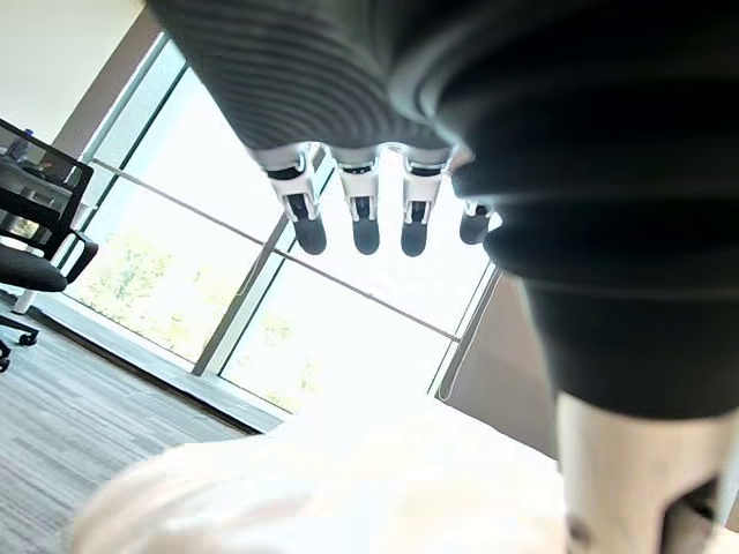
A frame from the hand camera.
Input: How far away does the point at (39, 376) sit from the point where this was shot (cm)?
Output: Maybe 136.1 cm.
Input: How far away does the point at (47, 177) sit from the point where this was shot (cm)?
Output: Maybe 154.7 cm.
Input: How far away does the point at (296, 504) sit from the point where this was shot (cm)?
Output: Maybe 12.2 cm.
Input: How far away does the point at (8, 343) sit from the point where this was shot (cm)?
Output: Maybe 149.9 cm.
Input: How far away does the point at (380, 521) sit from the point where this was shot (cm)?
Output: Maybe 12.3 cm.
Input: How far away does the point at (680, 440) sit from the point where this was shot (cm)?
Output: Maybe 6.1 cm.
